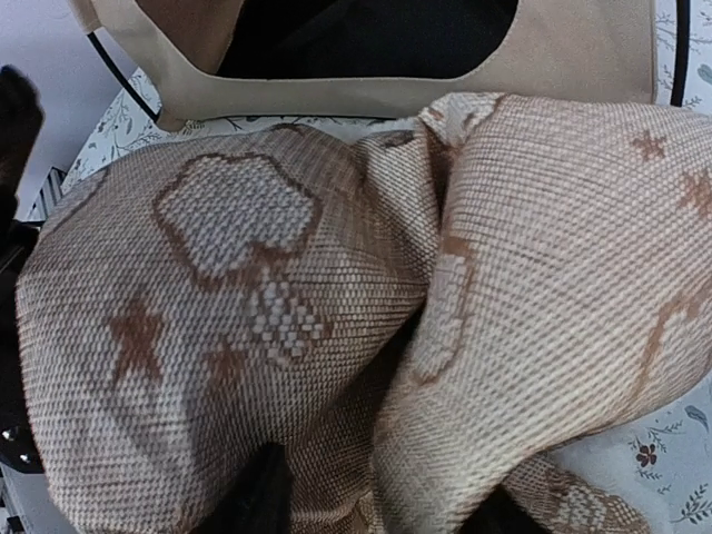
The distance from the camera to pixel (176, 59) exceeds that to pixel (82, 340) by 16.6 centimeters.
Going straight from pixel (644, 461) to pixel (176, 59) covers 40.9 centimeters.
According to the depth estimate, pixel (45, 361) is 6.4 centimeters from the camera.
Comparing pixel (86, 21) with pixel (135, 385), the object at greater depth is pixel (86, 21).
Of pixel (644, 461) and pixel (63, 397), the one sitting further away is pixel (644, 461).
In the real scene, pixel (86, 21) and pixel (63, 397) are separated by 28.6 centimeters, point to point.
